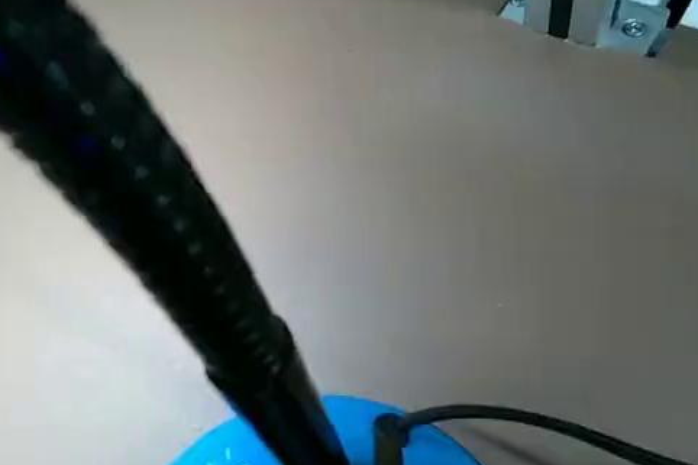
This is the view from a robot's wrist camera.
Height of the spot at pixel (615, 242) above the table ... 0.0 cm
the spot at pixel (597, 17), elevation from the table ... 1.9 cm
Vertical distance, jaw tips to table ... 4.0 cm
